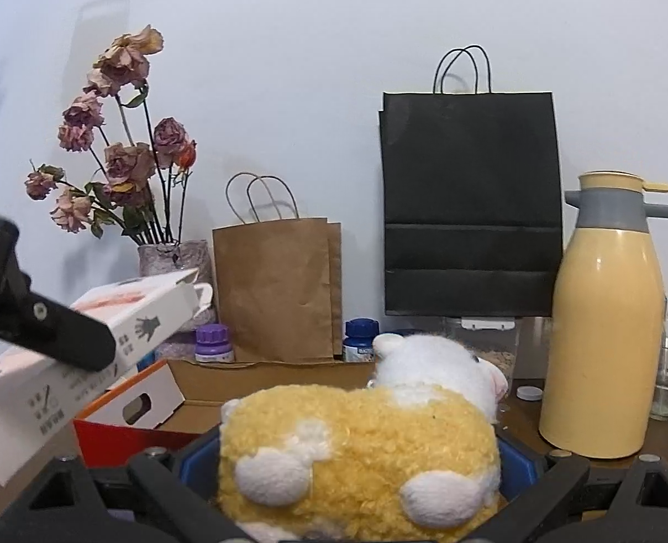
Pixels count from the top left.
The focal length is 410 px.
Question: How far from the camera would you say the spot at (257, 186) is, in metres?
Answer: Looks like 0.704 m.

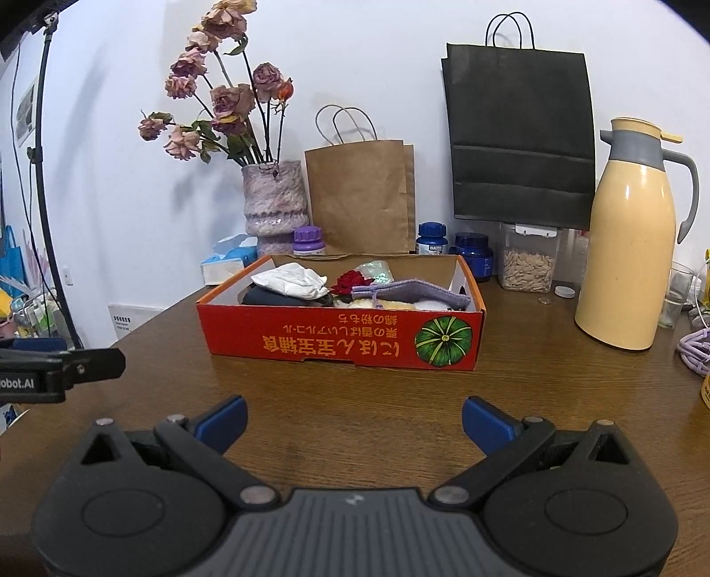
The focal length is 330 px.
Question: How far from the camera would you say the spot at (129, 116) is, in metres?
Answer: Looks like 0.702 m.

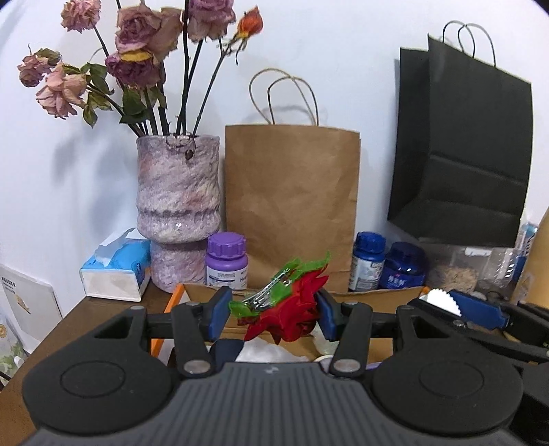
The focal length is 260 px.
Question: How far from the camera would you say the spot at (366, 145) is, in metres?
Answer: Looks like 0.405 m.

